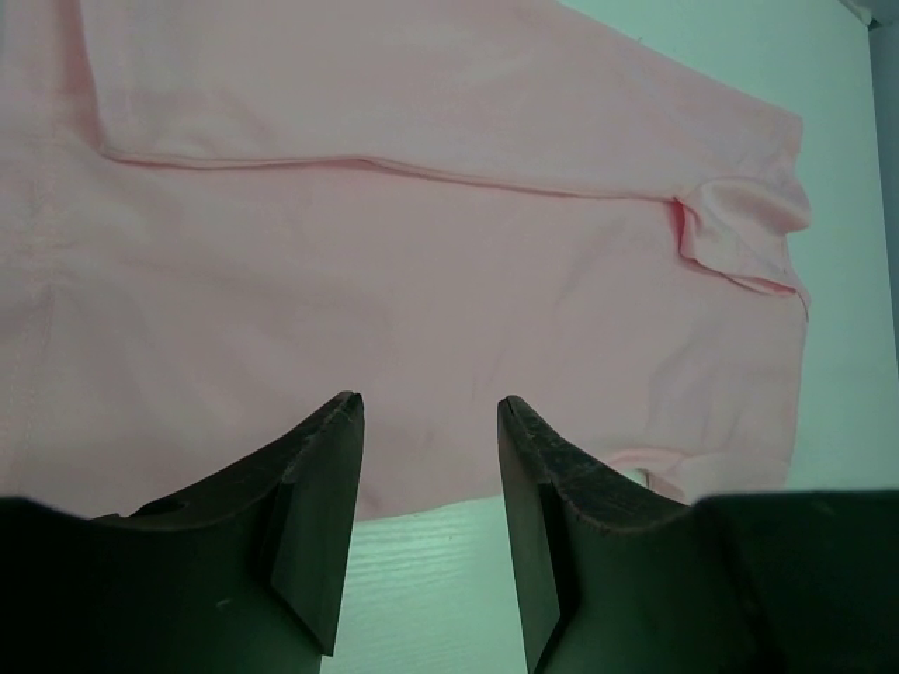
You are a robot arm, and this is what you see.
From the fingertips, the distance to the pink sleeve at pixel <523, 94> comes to 26.0 cm.
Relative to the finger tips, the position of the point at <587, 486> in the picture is lower.
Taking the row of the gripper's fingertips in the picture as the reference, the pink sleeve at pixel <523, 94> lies above it.
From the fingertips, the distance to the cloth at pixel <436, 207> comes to 17.4 cm.
